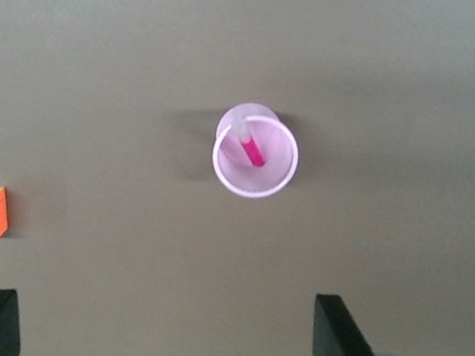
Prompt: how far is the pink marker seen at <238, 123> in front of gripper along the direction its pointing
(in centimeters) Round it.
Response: Roughly 36 cm.

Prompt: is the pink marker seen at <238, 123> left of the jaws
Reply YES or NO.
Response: NO.

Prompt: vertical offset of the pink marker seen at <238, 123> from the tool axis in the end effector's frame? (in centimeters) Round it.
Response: It's 4 cm up.

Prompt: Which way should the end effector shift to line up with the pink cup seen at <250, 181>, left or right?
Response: Hmm, right.

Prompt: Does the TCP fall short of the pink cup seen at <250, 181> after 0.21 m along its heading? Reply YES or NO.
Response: YES.

